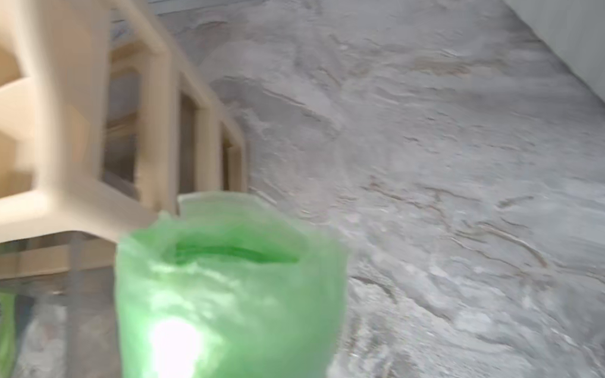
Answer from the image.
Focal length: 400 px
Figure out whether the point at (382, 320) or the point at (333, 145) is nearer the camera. The point at (382, 320).
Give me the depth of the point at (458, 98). 15.5 inches.
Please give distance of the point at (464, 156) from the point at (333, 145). 4.2 inches.
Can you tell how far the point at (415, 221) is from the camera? 14.4 inches.
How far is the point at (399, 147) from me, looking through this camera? 15.4 inches.
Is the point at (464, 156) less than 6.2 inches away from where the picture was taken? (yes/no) No.
